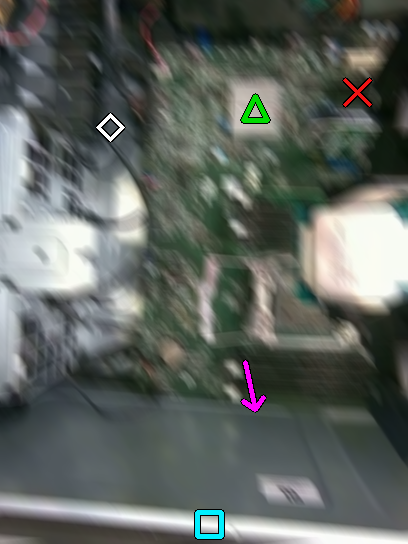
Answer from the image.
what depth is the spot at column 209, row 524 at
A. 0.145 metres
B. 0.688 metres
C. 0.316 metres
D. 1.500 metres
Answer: A.
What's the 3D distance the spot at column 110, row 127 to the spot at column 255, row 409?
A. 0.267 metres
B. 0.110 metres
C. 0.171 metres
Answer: A.
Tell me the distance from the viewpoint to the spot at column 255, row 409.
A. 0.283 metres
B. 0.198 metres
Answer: A.
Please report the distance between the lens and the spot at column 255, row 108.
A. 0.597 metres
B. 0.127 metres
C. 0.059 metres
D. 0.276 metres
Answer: D.
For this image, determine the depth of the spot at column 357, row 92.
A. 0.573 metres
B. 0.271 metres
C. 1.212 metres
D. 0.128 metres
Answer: B.
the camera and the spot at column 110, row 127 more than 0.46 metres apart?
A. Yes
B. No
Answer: B.
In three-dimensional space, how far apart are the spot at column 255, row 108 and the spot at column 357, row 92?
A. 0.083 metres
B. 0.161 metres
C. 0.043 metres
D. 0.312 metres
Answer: A.
